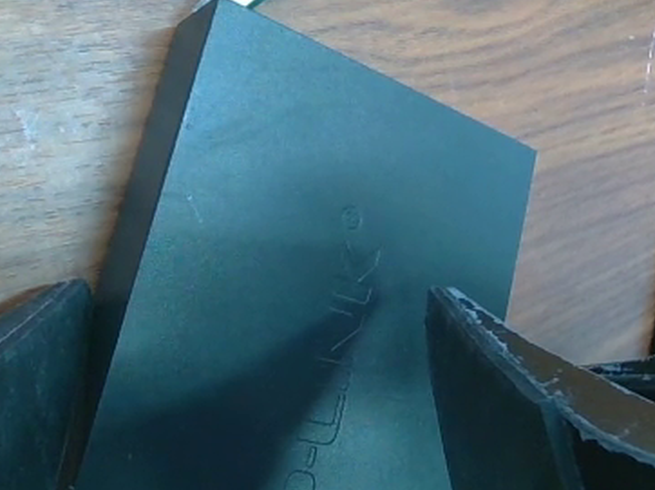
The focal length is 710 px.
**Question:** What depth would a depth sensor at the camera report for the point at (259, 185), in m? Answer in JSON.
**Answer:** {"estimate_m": 0.146}

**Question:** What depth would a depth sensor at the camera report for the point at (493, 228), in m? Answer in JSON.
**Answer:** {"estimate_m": 0.183}

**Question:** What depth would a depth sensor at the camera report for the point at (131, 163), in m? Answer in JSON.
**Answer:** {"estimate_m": 0.159}

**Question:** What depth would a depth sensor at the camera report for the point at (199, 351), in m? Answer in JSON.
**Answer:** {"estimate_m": 0.139}

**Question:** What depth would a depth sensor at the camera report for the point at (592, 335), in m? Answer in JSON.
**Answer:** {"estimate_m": 0.245}

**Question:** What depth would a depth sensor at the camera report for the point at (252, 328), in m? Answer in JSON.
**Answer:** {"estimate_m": 0.146}

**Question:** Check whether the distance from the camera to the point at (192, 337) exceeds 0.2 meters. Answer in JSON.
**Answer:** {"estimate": false}

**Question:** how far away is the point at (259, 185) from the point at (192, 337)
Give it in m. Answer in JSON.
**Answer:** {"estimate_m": 0.033}

